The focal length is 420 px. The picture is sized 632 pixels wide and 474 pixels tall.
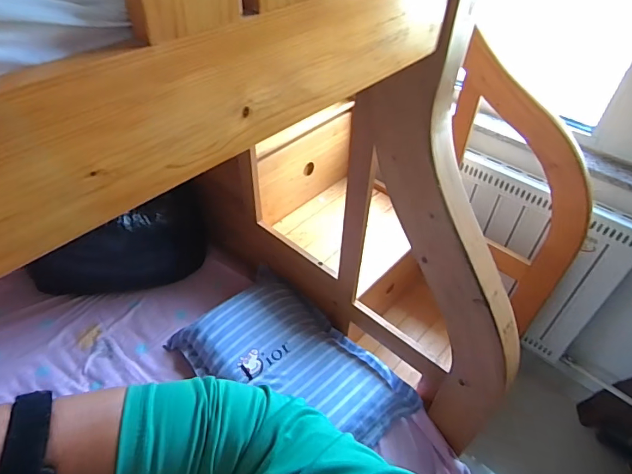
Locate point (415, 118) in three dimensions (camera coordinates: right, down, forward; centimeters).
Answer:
(15.5, -18.4, 65.9)

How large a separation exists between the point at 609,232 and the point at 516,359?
56.1 cm

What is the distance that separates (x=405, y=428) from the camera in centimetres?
109.4

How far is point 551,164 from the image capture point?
103.5 centimetres

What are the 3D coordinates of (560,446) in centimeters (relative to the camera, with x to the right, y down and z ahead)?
(79.9, 68.5, 138.6)

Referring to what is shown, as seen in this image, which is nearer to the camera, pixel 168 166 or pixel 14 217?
pixel 14 217

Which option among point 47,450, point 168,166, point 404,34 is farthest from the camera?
point 404,34

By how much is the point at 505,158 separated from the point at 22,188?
52.98 inches

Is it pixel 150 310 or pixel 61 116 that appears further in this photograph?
pixel 150 310

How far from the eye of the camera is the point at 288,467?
10.82 inches

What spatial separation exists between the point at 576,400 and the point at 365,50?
1.574 meters

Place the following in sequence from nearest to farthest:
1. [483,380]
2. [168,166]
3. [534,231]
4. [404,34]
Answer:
[168,166] < [404,34] < [483,380] < [534,231]

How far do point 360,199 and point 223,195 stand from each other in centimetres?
66.9

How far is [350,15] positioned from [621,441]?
1.681 meters

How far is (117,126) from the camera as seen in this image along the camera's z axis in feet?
0.949

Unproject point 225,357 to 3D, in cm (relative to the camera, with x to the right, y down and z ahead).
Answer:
(-24.3, 32.3, 113.4)

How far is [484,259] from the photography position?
761mm

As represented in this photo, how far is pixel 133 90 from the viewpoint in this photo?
0.937 ft

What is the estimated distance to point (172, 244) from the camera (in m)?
1.409

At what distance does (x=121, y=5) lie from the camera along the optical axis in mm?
271

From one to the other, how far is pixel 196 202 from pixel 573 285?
1.239 metres

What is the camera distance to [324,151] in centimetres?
138.7
